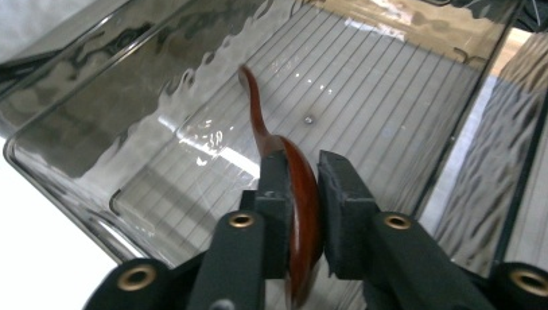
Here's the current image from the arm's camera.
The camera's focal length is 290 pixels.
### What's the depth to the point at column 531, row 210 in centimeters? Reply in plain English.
I'd estimate 17 cm.

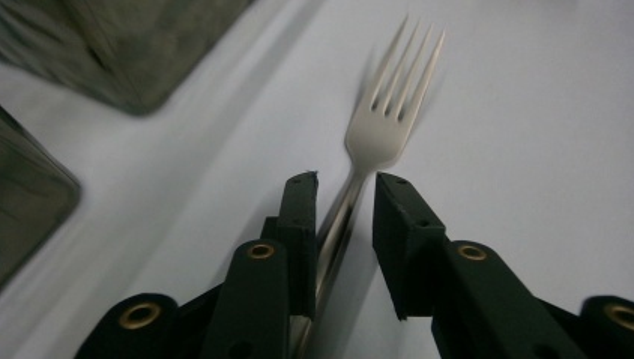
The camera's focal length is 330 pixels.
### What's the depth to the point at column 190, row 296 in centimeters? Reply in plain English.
I'd estimate 10 cm.

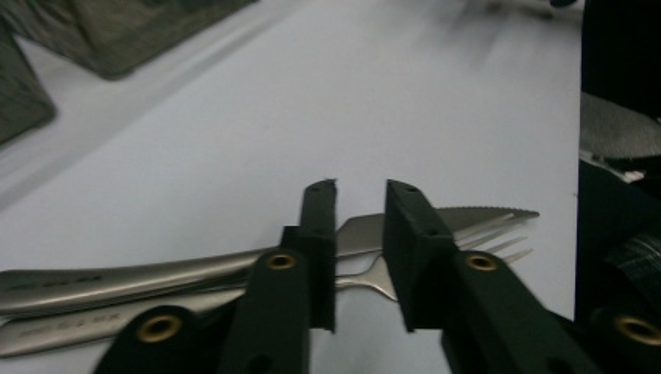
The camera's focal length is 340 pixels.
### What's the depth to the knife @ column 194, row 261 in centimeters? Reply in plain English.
I'd estimate 13 cm.

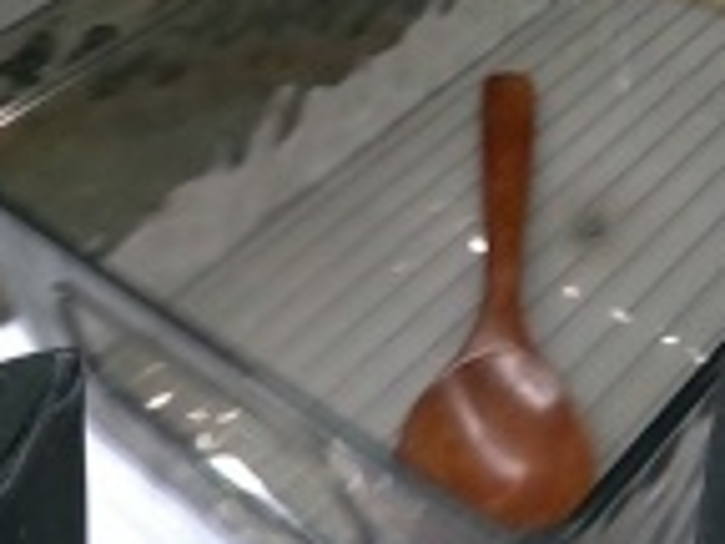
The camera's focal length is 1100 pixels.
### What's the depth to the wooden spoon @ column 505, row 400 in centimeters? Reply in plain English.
I'd estimate 24 cm.

